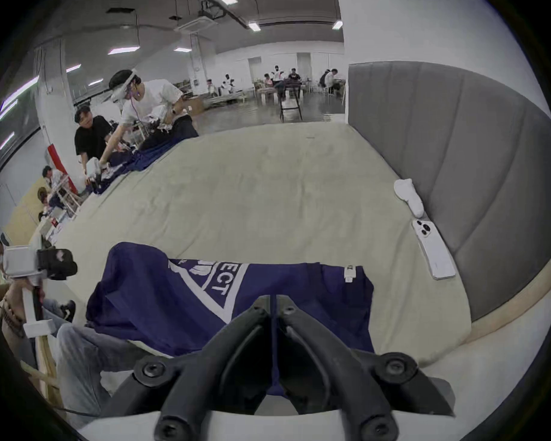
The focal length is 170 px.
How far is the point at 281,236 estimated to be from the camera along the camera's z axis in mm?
351

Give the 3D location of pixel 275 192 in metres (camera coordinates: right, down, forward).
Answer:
(0.001, -0.074, 0.453)

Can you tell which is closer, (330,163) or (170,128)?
(330,163)

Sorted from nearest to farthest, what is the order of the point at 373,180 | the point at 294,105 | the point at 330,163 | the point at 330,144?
the point at 373,180
the point at 330,163
the point at 330,144
the point at 294,105

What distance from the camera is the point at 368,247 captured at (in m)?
0.303

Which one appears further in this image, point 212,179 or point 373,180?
point 212,179

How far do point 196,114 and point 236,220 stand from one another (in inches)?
309.59

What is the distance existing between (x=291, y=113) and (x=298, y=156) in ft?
8.736

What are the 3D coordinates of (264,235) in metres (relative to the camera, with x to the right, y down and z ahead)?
(-0.023, 0.032, 0.356)

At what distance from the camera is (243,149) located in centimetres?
70.0

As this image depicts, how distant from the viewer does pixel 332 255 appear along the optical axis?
11.95 inches

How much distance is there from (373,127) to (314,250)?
618 mm

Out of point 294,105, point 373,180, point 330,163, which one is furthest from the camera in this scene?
point 294,105

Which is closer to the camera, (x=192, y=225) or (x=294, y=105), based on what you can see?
(x=192, y=225)

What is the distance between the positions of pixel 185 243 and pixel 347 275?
0.348 meters

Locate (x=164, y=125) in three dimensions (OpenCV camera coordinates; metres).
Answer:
(-0.953, -0.818, 1.121)

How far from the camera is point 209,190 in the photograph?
0.504m

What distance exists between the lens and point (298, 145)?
0.665 m

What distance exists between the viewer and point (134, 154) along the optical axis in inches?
40.57

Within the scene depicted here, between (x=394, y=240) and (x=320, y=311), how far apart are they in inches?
9.50

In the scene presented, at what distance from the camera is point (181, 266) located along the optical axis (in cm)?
29.7

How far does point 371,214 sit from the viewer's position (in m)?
0.361

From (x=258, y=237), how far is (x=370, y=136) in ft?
2.199
